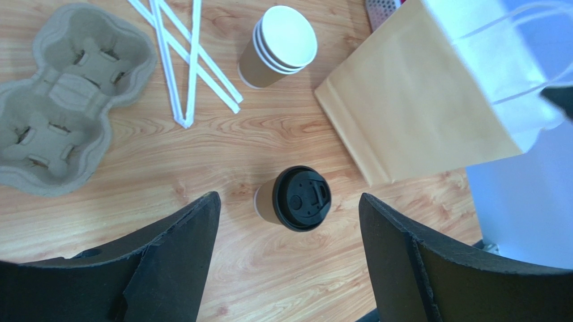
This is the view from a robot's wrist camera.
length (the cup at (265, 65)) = 13.3 cm
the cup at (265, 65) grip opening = 8.1 cm
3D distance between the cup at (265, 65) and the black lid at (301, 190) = 18.0 cm
